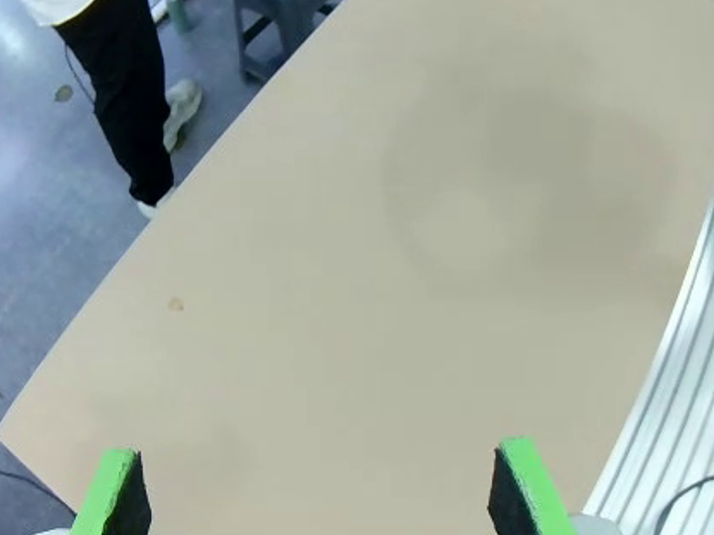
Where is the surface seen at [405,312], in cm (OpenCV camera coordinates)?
(5.3, 4.8, 67.7)

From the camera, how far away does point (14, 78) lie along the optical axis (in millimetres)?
2142

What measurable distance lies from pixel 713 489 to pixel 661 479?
0.081 metres

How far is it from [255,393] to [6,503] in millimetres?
1276

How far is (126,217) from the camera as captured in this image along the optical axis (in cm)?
180.5

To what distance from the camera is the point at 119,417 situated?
2.105 feet

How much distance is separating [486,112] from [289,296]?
353 mm

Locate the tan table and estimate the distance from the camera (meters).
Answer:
(461, 209), 0.729 meters

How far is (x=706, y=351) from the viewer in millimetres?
774

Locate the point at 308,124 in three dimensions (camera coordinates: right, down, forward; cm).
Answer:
(-6.1, -18.6, 79.7)

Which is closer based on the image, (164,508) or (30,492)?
(164,508)

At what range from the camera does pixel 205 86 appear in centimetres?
201.3

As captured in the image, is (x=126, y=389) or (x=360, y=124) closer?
(x=126, y=389)

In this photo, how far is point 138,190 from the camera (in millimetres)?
1664

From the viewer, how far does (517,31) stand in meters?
0.856

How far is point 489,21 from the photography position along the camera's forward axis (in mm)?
866

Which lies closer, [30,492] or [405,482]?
[405,482]

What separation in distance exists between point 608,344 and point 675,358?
208 millimetres
